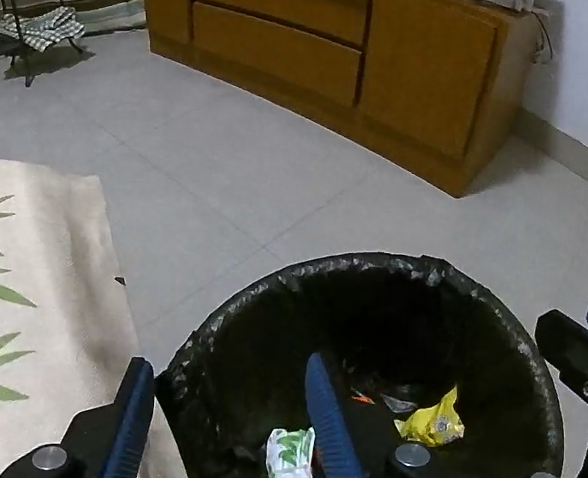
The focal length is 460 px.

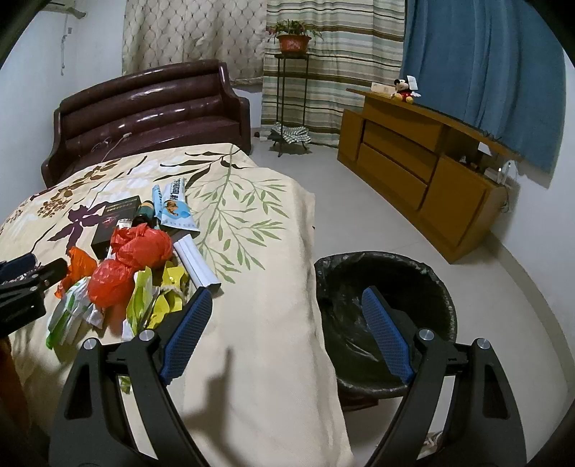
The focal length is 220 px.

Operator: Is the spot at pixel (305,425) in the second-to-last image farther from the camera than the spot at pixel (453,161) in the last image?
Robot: no
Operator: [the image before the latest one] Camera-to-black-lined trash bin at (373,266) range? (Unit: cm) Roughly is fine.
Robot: 32
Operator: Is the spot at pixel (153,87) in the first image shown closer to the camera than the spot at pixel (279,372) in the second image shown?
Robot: no
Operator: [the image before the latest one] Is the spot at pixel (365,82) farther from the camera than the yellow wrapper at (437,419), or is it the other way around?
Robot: spot at pixel (365,82)
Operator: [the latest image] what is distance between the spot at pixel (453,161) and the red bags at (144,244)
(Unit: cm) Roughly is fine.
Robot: 122
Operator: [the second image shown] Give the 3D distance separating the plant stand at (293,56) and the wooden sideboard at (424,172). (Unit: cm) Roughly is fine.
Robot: 146
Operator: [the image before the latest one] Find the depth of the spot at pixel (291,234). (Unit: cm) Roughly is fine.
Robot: 105
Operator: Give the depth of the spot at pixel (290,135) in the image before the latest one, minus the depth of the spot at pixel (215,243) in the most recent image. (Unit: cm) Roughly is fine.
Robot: 113
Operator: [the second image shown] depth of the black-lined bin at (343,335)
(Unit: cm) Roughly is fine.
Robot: 32
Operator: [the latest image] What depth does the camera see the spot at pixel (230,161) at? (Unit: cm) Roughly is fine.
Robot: 42
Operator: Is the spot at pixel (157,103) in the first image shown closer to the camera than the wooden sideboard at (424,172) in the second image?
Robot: no
